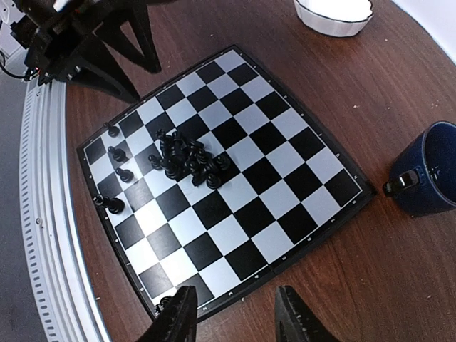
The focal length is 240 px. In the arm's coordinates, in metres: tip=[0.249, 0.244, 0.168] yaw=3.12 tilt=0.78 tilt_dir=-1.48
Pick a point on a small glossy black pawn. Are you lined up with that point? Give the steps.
Small glossy black pawn: at (125, 174)
Going straight down, the gripper lands at: (251, 273)
Gap right in the picture ~ -0.143 m
Gap up in the picture ~ 0.108 m
Picture right, in the arm's axes = (cos(yaw), sin(yaw)) = (cos(3.12), sin(3.12)) = (-1.000, 0.022)
Picture up, in the arm's axes = (-sin(yaw), cos(yaw)) = (-0.022, -1.000)
Move = gap right * picture right + gap up * picture up = -0.143 * (-1.000, 0.022) + 0.108 * (-0.022, -1.000) = (0.141, -0.111) m
Target = tip + move = (0.249, 0.244) + (0.141, -0.111) = (0.390, 0.133) m
Length of the move = sqrt(0.141**2 + (-0.111)**2) = 0.179 m
Lined up (within 0.02 m)? 0.179 >= 0.02, so no
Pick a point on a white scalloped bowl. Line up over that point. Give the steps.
White scalloped bowl: at (335, 28)
Going straight down, the gripper lands at: (251, 273)
Gap right in the picture ~ 0.146 m
Gap up in the picture ~ 0.327 m
Picture right, in the arm's axes = (cos(yaw), sin(yaw)) = (cos(3.12), sin(3.12)) = (-1.000, 0.022)
Picture up, in the arm's axes = (-sin(yaw), cos(yaw)) = (-0.022, -1.000)
Move = gap right * picture right + gap up * picture up = 0.146 * (-1.000, 0.022) + 0.327 * (-0.022, -1.000) = (-0.153, -0.324) m
Target = tip + move = (0.249, 0.244) + (-0.153, -0.324) = (0.096, -0.080) m
Length of the move = sqrt((-0.153)**2 + (-0.324)**2) = 0.358 m
Lined up before moving (within 0.02 m)? 0.358 >= 0.02, so no
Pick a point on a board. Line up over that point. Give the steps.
Board: at (292, 188)
Going straight down, the gripper lands at: (251, 273)
Gap right in the picture ~ 0.045 m
Gap up in the picture ~ 0.086 m
Picture right, in the arm's axes = (cos(yaw), sin(yaw)) = (cos(3.12), sin(3.12)) = (-1.000, 0.022)
Picture up, in the arm's axes = (-sin(yaw), cos(yaw)) = (-0.022, -1.000)
Move = gap right * picture right + gap up * picture up = 0.045 * (-1.000, 0.022) + 0.086 * (-0.022, -1.000) = (-0.047, -0.085) m
Target = tip + move = (0.249, 0.244) + (-0.047, -0.085) = (0.202, 0.159) m
Length of the move = sqrt((-0.047)**2 + (-0.085)**2) = 0.097 m
Lined up before moving (within 0.02 m)? 0.097 >= 0.02, so no
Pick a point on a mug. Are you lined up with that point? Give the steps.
Mug: at (422, 184)
Going straight down, the gripper lands at: (251, 273)
Gap right in the picture ~ 0.166 m
Gap up in the picture ~ 0.066 m
Picture right, in the arm's axes = (cos(yaw), sin(yaw)) = (cos(3.12), sin(3.12)) = (-1.000, 0.022)
Picture up, in the arm's axes = (-sin(yaw), cos(yaw)) = (-0.022, -1.000)
Move = gap right * picture right + gap up * picture up = 0.166 * (-1.000, 0.022) + 0.066 * (-0.022, -1.000) = (-0.167, -0.062) m
Target = tip + move = (0.249, 0.244) + (-0.167, -0.062) = (0.082, 0.182) m
Length of the move = sqrt((-0.167)**2 + (-0.062)**2) = 0.178 m
Lined up (within 0.02 m)? 0.178 >= 0.02, so no
